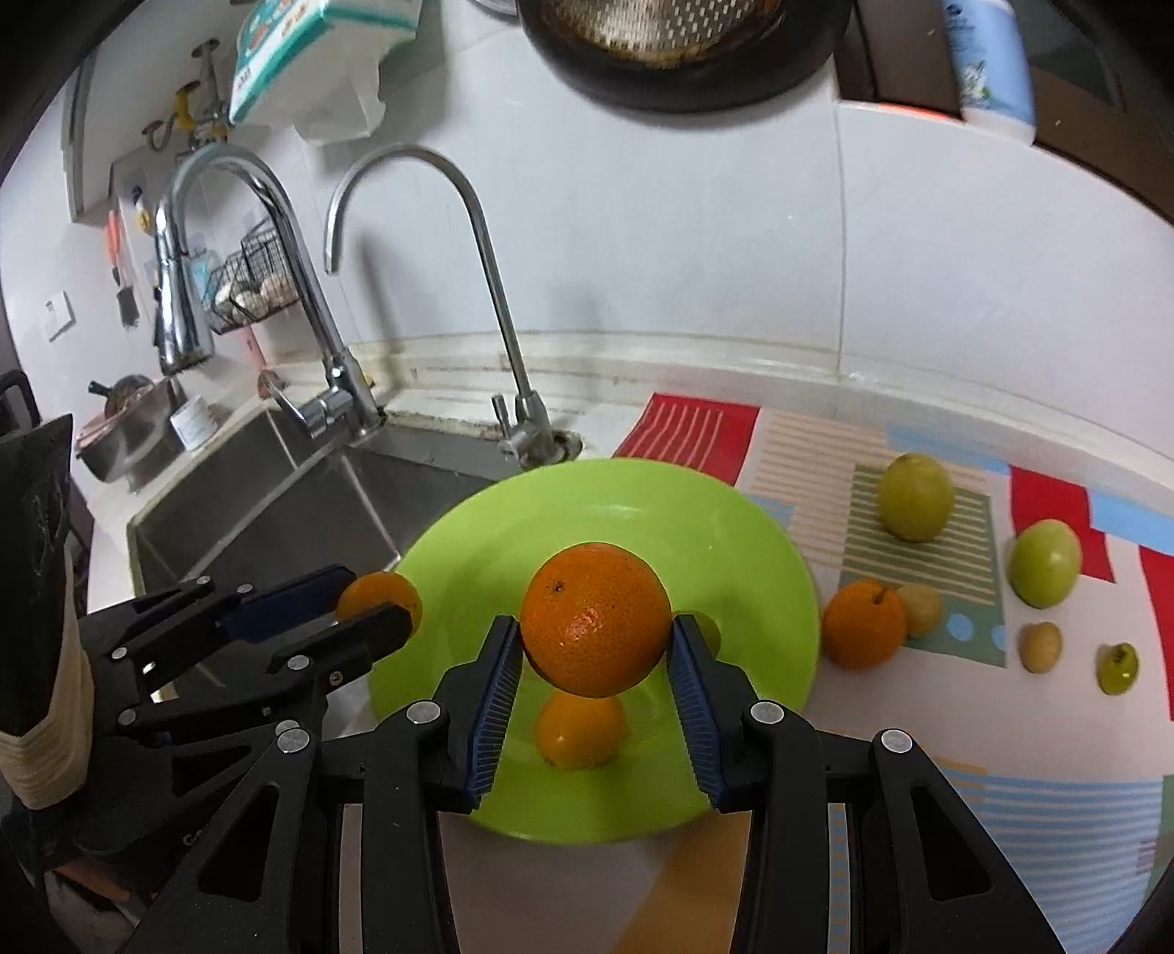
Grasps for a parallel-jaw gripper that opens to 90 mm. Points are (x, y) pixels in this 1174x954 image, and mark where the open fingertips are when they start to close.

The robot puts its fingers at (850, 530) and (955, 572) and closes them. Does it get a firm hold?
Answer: No

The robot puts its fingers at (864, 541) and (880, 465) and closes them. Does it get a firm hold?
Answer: No

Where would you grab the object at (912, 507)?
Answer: [[862, 491], [958, 525]]

